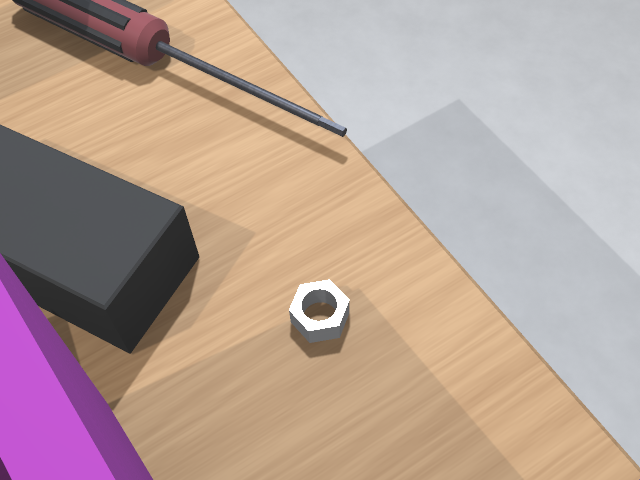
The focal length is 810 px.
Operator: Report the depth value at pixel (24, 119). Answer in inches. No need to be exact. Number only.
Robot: 12
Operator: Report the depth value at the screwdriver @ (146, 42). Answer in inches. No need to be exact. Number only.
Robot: 12
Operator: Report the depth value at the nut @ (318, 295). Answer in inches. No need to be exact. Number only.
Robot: 10
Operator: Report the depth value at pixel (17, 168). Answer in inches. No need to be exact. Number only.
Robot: 10
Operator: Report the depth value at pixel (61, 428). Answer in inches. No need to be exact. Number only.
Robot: 4
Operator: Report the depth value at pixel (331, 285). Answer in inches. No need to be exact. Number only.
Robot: 10
